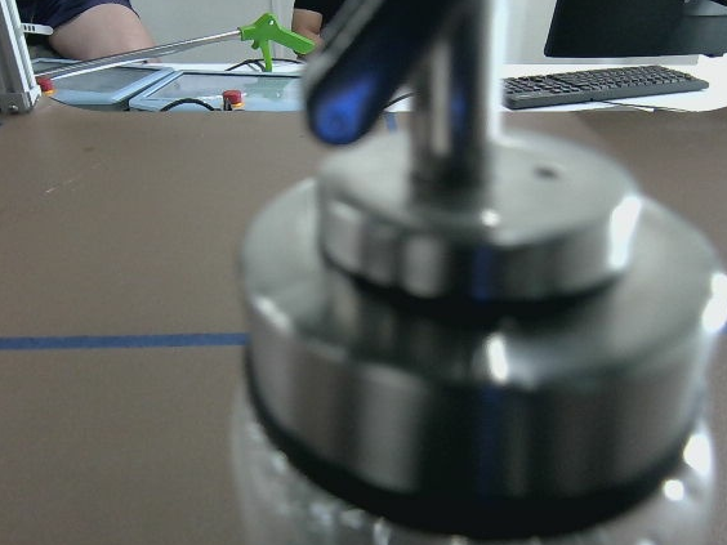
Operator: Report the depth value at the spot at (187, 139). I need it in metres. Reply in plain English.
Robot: 0.576 m.
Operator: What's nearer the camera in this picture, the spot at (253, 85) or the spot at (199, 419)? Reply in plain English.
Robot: the spot at (199, 419)
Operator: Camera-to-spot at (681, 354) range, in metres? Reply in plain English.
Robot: Around 0.295 m.
